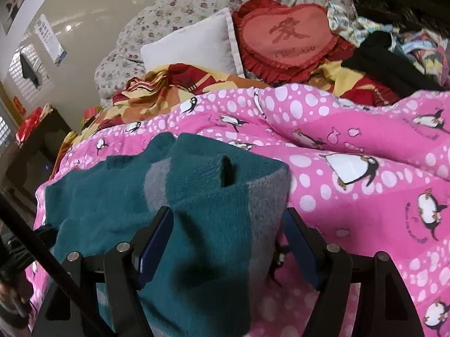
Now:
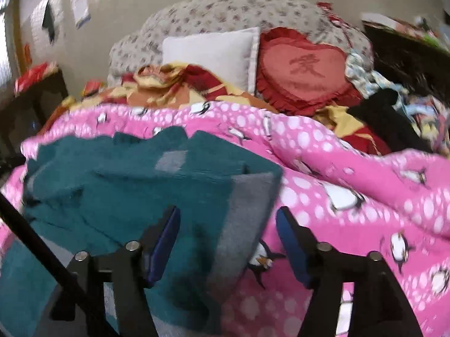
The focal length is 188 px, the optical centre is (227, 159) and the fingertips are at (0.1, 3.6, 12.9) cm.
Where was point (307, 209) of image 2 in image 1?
[310, 192]
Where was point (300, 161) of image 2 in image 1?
[300, 134]
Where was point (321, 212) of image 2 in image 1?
[328, 191]
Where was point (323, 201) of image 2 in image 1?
[328, 177]
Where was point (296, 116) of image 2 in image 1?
[284, 86]
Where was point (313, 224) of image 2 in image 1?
[320, 206]
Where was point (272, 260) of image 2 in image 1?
[284, 254]
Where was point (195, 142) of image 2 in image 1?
[179, 146]
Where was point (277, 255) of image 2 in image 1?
[288, 248]
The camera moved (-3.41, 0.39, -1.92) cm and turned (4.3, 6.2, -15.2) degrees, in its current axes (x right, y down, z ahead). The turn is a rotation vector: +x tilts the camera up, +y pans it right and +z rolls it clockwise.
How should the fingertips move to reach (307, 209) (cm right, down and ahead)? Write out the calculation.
Same point in image 1: (310, 192)
Lens distortion: small
Corrected for the turn = (310, 192) rotated by (-4.3, -6.2, 15.2) degrees = (275, 223)
Parallax in x = 275 - 307 = -32 px
Pixels from centre = 275 - 227 = 48 px
Depth = (focal length · move right - pixels from centre · move ahead) / parallax = (188 · (-3.41) - 48 · (-1.92)) / (-32) = (-641.08 - (-92.16)) / (-32) = -548.92 / (-32) = 17.2 cm
Right of the camera ≈ 8.0 cm
Down from the camera ≈ 5.0 cm
From the fingertips = (right, down, depth) - fingertips = (8.0, 5.0, 17.2) - (0.1, 3.6, 12.9) = (7.9, 1.4, 4.3) cm
Is that point where the fingertips would close? no
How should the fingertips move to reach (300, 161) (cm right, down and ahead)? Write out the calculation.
Same point in image 1: (300, 134)
Lens distortion: small
Corrected for the turn = (300, 134) rotated by (-4.3, -6.2, 15.2) degrees = (279, 165)
Parallax in x = 279 - 300 = -21 px
Pixels from centre = 279 - 227 = 52 px
Depth = (focal length · move right - pixels from centre · move ahead) / parallax = (188 · (-3.41) - 52 · (-1.92)) / (-21) = (-641.08 - (-99.84)) / (-21) = -541.24 / (-21) = 25.8 cm
Right of the camera ≈ 10.6 cm
Down from the camera ≈ 0.3 cm
From the fingertips = (right, down, depth) - fingertips = (10.6, 0.3, 25.8) - (0.1, 3.6, 12.9) = (10.5, -3.3, 12.9) cm
Is that point where the fingertips would close? no
